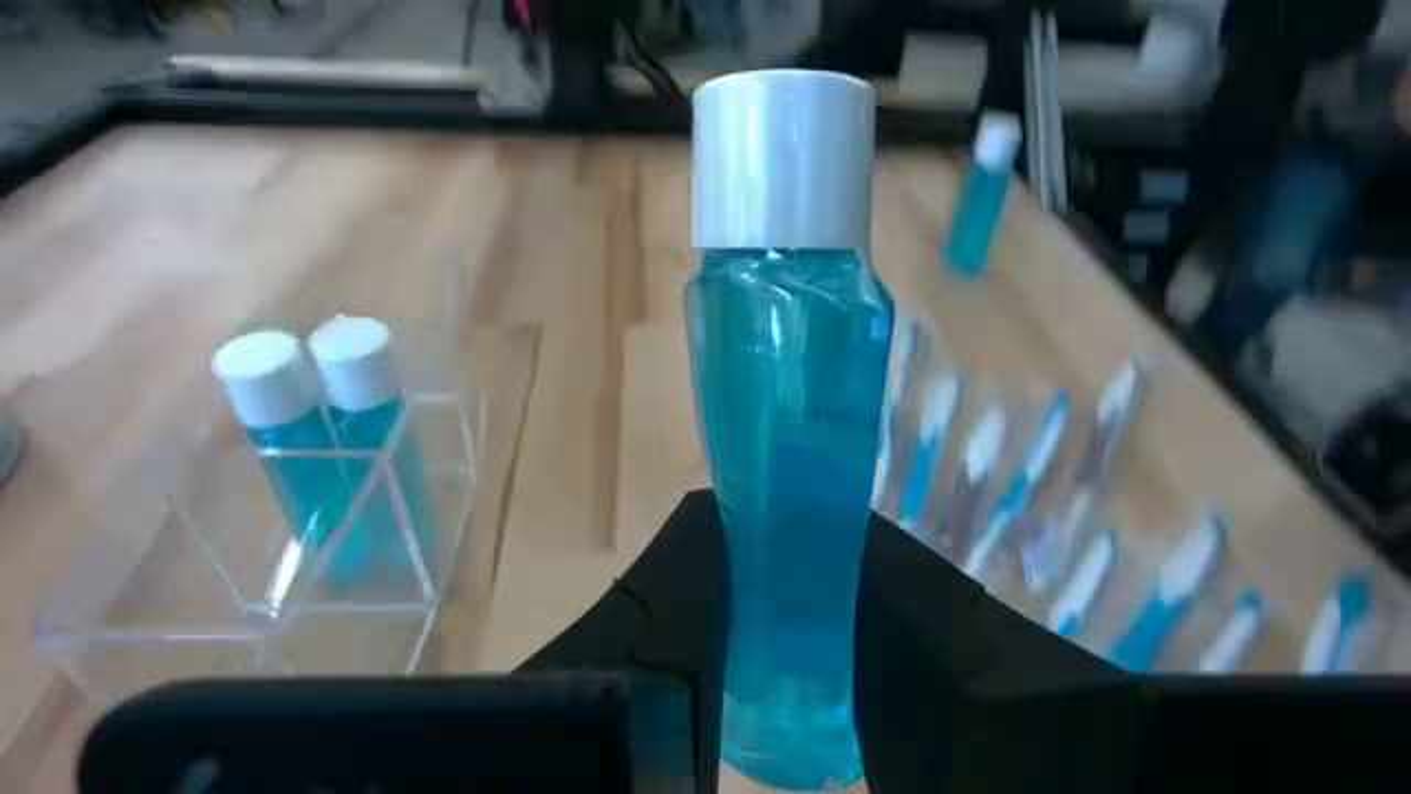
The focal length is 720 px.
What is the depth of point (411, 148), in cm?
63.5
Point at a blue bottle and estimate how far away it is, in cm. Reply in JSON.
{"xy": [785, 550], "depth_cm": 8.9}
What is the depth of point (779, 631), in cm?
9.2
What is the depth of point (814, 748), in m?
0.096
